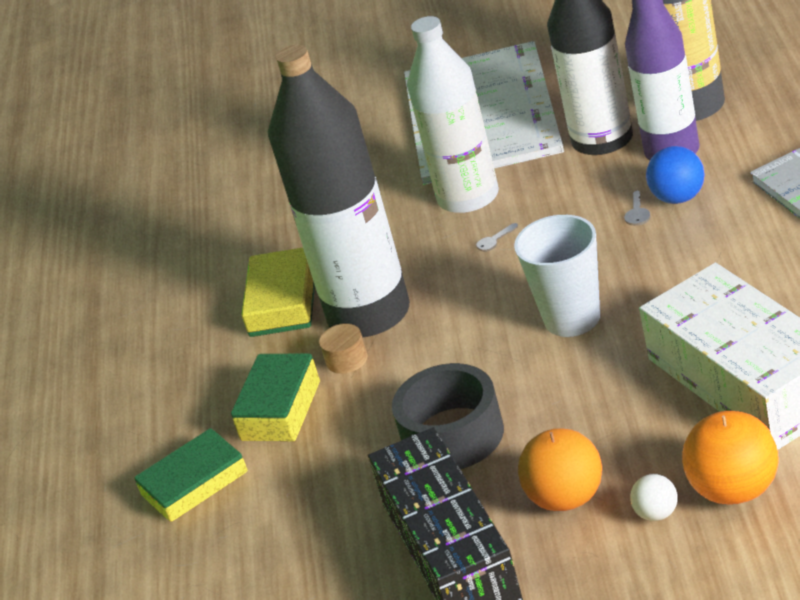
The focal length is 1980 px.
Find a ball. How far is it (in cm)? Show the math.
Location: (675, 174)
Edges: (646, 175), (703, 175)
Apparent span = 703 - 646 = 57 px
Physical span ~ 5.8 cm
Depth = focal length * physical span / apparent span = 1980 * 5.8 / 57 = 201.5 cm
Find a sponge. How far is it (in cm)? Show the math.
Location: (190, 474)
Edges: (149, 501), (232, 446)
Apparent span = sqrt((232 - 149)**2 + (501 - 446)**2) = 100 px
Physical span ~ 9.2 cm
Depth = focal length * physical span / apparent span = 1980 * 9.2 / 100 = 182.2 cm
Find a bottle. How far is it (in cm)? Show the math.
Location: (449, 122)
Edges: (416, 122), (478, 106)
Apparent span = sqrt((478 - 416)**2 + (122 - 106)**2) = 64 px
Physical span ~ 6.7 cm
Depth = focal length * physical span / apparent span = 1980 * 6.7 / 64 = 207.3 cm
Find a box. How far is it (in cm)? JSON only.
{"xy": [443, 521], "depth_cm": 166.4}
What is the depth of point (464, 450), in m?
1.79
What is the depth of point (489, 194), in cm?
212.3
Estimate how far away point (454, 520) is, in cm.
166.2
